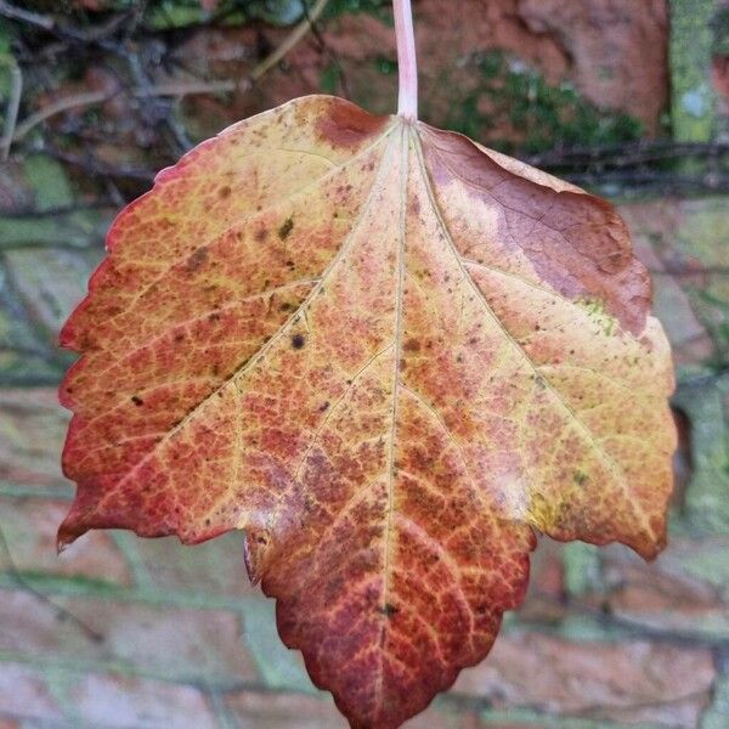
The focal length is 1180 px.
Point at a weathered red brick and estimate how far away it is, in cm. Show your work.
Position in the image: (594, 678)
Endpoints: (465, 671), (711, 685)
Size in pixels = √((711 − 465)² + (685 − 671)²) = 246 px
True size ≈ 9.0 cm
Distance from the camera = focal length × true size / size in pixels = 1180 × 9.0 / 246 = 43.2 cm
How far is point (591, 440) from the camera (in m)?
0.287
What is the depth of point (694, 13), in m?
0.352
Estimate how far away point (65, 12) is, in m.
0.374
